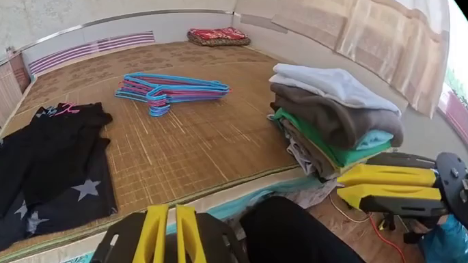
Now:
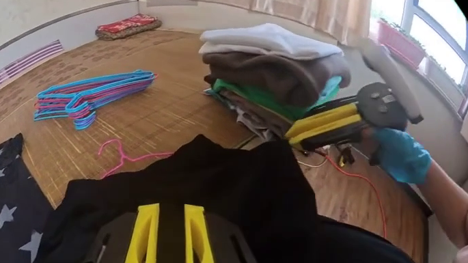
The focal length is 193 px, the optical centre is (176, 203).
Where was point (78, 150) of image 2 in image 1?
[147, 131]
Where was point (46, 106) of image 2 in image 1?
[128, 87]
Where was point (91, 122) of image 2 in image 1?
[164, 113]
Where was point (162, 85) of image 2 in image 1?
[233, 100]
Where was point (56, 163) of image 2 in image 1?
[125, 135]
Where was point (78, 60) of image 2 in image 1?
[166, 55]
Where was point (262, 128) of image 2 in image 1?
[307, 162]
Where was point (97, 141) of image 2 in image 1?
[164, 129]
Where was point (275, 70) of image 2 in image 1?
[327, 111]
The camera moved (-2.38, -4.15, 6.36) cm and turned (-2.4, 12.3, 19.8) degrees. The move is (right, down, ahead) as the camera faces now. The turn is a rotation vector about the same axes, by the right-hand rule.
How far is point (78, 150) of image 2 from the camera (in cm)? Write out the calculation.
Match in image 1: (147, 131)
Lens distortion: too large to triangulate
Estimated depth ~ 45.0 cm
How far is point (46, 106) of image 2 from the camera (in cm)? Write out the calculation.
Match in image 1: (128, 87)
Lens distortion: too large to triangulate
Estimated depth ~ 54.9 cm
